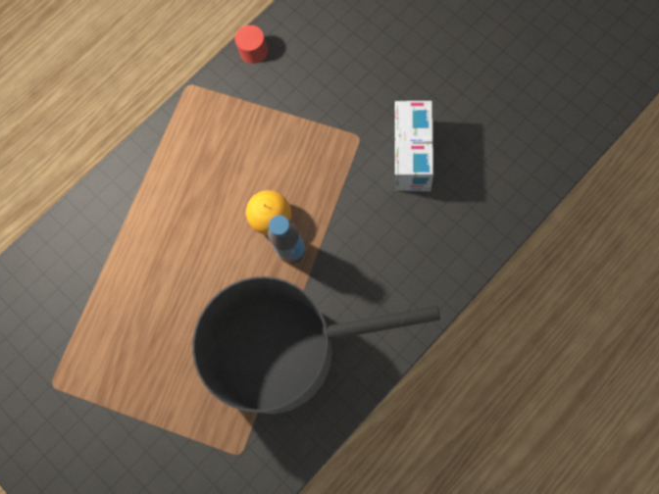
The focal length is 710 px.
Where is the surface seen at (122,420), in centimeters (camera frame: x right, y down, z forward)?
(-33.0, 27.7, 115.5)

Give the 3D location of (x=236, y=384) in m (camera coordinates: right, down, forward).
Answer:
(-0.148, 0.221, 1.150)

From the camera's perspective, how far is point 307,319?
116.9 centimetres

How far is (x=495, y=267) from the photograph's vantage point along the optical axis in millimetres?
1170

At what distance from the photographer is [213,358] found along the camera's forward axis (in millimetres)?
1158

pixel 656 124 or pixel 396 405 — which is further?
pixel 656 124

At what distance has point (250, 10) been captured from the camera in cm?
215.4

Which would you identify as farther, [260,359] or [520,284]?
[520,284]

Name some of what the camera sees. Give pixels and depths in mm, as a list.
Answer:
- pot [274, 343]: 1163 mm
- cylinder [251, 44]: 1272 mm
- bottle [285, 239]: 1091 mm
- box [413, 145]: 1160 mm

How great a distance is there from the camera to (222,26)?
214.6 centimetres

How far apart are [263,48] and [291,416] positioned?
64.6cm

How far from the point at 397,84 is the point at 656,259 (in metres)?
0.99

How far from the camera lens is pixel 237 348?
116.6cm

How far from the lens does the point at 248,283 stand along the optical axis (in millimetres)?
1100

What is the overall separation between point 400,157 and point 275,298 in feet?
1.02

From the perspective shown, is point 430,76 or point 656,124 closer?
point 430,76

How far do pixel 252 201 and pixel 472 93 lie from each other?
1.436 ft

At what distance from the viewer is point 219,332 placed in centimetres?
117.6
